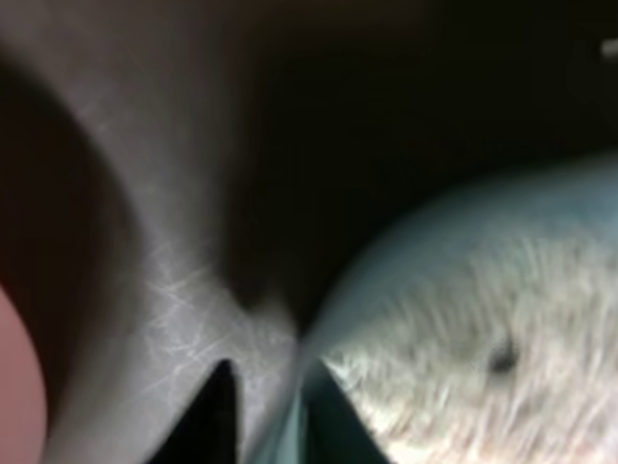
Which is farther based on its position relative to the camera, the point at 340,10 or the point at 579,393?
the point at 579,393

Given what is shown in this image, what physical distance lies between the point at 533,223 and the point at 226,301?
0.065 metres

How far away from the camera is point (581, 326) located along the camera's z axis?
0.111 meters

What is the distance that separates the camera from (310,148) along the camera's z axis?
10.0 cm

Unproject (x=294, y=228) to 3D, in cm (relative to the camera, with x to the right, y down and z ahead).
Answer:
(-0.3, -0.1, 10.5)

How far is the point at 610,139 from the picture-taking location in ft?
0.331

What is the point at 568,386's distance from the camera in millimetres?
114

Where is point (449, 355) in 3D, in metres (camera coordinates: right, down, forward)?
(0.029, 0.026, 0.111)

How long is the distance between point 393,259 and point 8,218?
8.2 centimetres

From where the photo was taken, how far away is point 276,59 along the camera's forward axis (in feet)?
0.313

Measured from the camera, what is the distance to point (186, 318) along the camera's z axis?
0.111 metres

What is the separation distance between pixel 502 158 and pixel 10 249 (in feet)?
0.344

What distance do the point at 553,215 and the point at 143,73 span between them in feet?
0.282

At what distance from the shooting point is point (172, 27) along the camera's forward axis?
0.306 feet

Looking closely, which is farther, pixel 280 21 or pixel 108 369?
pixel 108 369

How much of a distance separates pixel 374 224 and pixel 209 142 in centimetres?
3.7

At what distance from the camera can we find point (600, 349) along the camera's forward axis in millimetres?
112

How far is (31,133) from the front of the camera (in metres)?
0.098

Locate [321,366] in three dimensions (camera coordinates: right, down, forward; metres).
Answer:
(0.002, 0.029, 0.109)
